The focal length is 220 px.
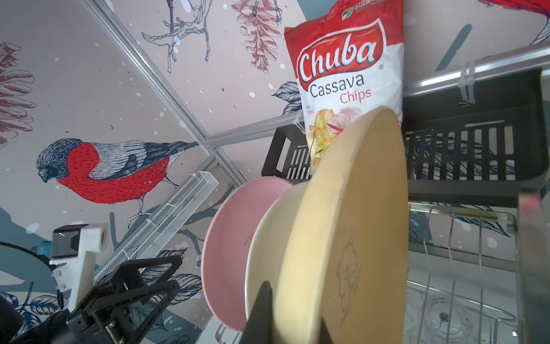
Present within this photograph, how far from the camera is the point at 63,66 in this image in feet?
1.923

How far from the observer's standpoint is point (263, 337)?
66 mm

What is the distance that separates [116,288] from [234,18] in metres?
0.479

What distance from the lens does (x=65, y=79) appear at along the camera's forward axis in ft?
1.935

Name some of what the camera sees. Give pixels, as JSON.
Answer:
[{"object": "cream-yellow plate", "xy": [356, 228]}]

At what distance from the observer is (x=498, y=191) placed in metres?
0.203

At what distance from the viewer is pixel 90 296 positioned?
0.279 m

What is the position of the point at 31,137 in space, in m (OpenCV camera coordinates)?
(-0.582, -0.079, 0.552)

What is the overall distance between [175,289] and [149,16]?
2.003ft

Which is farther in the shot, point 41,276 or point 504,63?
point 41,276

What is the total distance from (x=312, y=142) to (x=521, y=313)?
31.6cm

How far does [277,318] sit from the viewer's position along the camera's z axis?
0.220 ft

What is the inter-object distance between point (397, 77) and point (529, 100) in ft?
0.487

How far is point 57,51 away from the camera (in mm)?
579

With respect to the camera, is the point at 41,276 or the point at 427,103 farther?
the point at 41,276

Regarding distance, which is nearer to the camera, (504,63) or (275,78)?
(504,63)

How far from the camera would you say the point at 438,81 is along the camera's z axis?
10.81 inches

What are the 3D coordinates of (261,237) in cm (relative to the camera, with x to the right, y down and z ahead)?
(-1.2, 6.0, 21.7)
